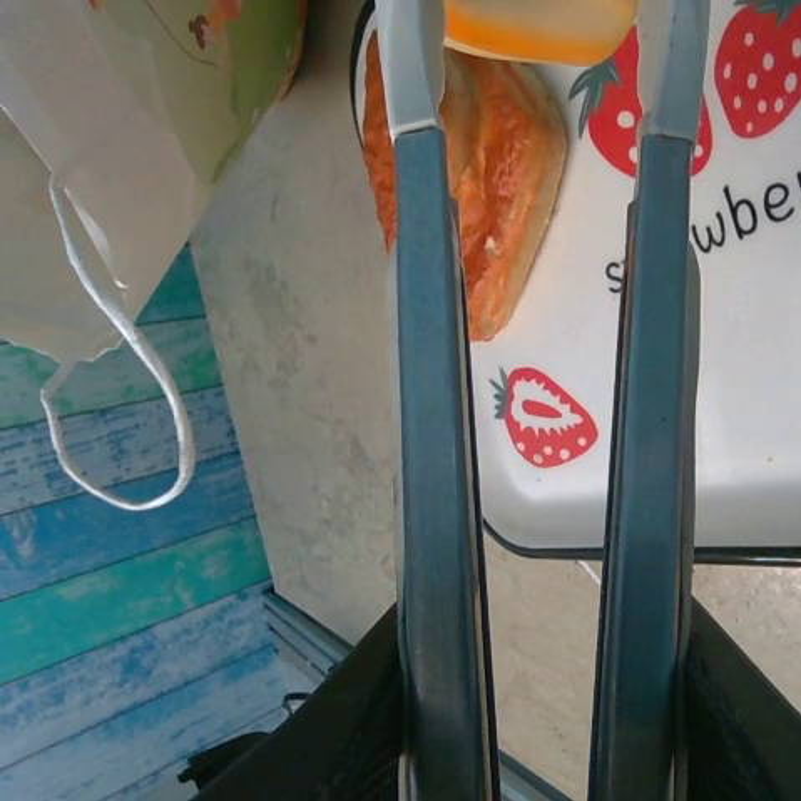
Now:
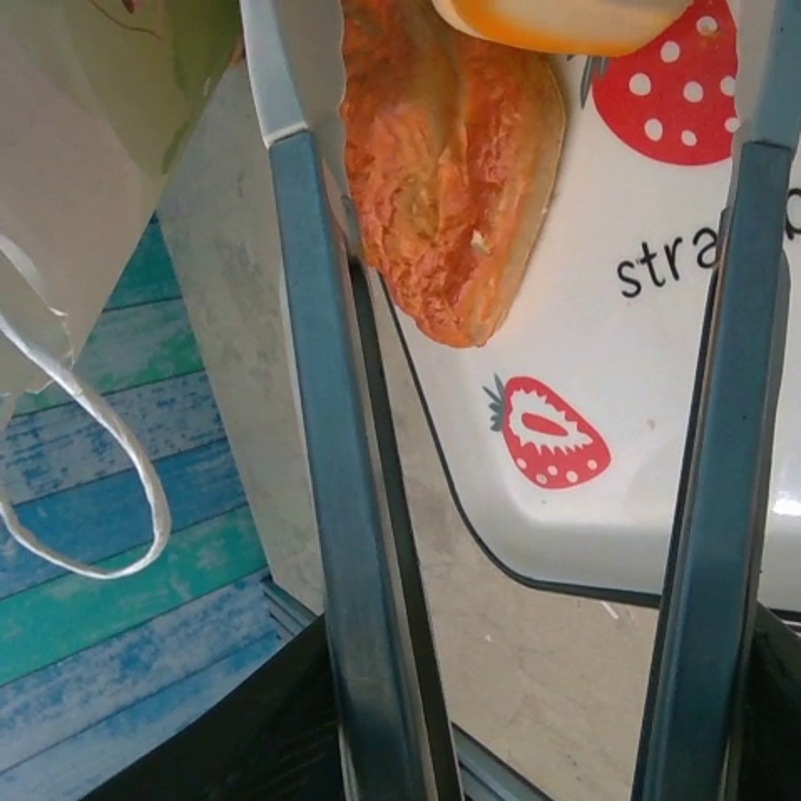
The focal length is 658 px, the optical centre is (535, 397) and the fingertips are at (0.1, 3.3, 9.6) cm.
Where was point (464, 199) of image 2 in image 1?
[480, 210]
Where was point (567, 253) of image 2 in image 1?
[565, 257]
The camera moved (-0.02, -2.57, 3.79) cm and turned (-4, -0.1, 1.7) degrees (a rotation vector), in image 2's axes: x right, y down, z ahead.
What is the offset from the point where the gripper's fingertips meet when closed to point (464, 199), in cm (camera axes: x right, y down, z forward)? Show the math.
Same point in image 1: (480, 210)
Lens distortion: small
Corrected for the turn = (480, 210) rotated by (4, 0.1, -1.7) degrees = (474, 161)
Disparity in y = 161 − 199 = -38 px
Pixels from centre = 161 − 397 = -236 px
Depth = (focal length × move down − pixels from centre × move ahead) ÷ disparity = (658 × (-2.57) − (-236) × 3.79) ÷ (-38) = (-1691.06 − (-894.44)) ÷ (-38) = -796.62 ÷ (-38) = 21.0 cm
Right of the camera = (x − centre x) × depth ÷ focal length = (464 − 535) × 21.0 ÷ 658 = -2.3 cm
Down from the camera = (y − centre y) × depth ÷ focal length = (199 − 397) × 21.0 ÷ 658 = -6.3 cm
Offset = (right, down, depth) − fingertips = (-2.3, -6.3, 21.0) − (0.1, 3.3, 9.6) = (-2.4, -9.6, 11.4) cm
Is that point where the fingertips would close? no
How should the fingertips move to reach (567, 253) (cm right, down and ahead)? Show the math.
Same point in image 1: (565, 257)
Lens distortion: small
Corrected for the turn = (565, 257) rotated by (4, 0.1, -1.7) degrees = (562, 207)
Disparity in y = 207 − 253 = -46 px
Pixels from centre = 207 − 397 = -190 px
Depth = (focal length × move down − pixels from centre × move ahead) ÷ disparity = (658 × (-2.57) − (-190) × 3.79) ÷ (-46) = (-1691.06 − (-720.1)) ÷ (-46) = -970.96 ÷ (-46) = 21.1 cm
Right of the camera = (x − centre x) × depth ÷ focal length = (567 − 535) × 21.1 ÷ 658 = 1.0 cm
Down from the camera = (y − centre y) × depth ÷ focal length = (253 − 397) × 21.1 ÷ 658 = -4.6 cm
Offset = (right, down, depth) − fingertips = (1.0, -4.6, 21.1) − (0.1, 3.3, 9.6) = (0.9, -7.9, 11.5) cm
Is that point where the fingertips would close? no
